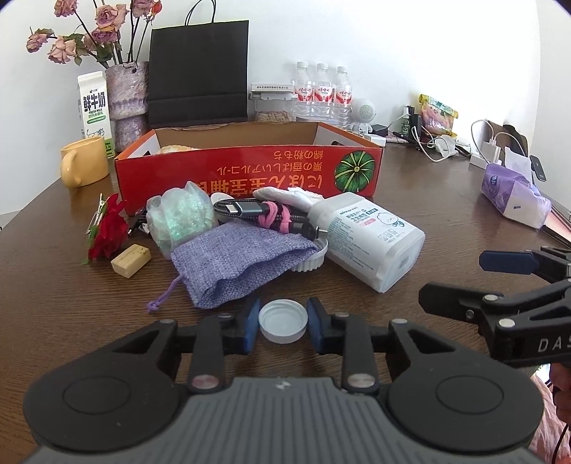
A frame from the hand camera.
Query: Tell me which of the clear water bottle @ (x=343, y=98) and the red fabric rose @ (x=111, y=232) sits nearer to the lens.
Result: the red fabric rose
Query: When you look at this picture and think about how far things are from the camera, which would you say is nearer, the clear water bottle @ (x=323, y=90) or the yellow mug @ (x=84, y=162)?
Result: the yellow mug
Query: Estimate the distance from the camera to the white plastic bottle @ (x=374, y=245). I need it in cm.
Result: approx. 18.0 cm
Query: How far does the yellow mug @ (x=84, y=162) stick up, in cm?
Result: approx. 7.5 cm
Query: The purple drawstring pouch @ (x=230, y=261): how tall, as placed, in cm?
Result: approx. 3.9 cm
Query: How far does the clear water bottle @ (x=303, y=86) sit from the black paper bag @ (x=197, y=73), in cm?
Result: approx. 30.3 cm
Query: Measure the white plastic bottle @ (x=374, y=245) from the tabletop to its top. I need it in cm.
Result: approx. 4.6 cm
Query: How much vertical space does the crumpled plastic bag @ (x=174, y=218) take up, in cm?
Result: approx. 5.6 cm
